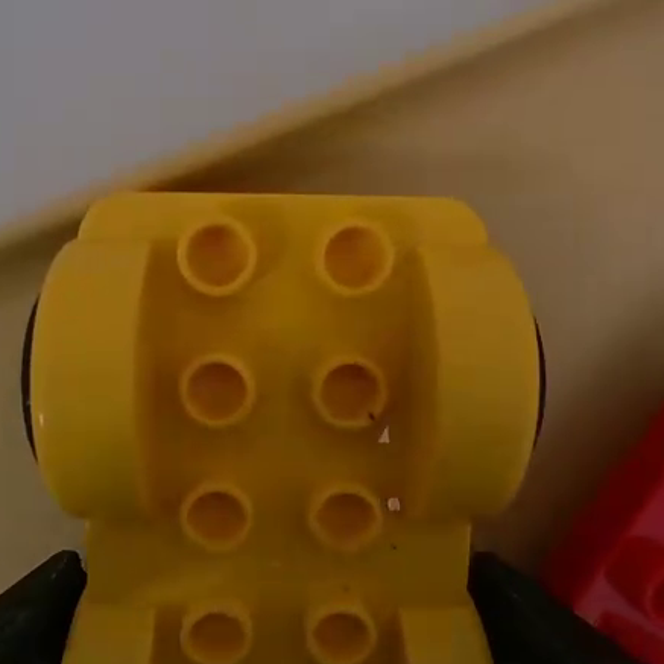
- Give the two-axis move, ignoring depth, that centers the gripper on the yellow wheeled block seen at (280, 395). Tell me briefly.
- Slide 0.001 m to the right and 0.037 m up.
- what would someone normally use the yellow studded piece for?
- It's a toy building block, used for stacking and building with other bricks in play.
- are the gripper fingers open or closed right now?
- The fingers are apart, so the gripper is open.
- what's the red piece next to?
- It's to the right of the big yellow studded block.
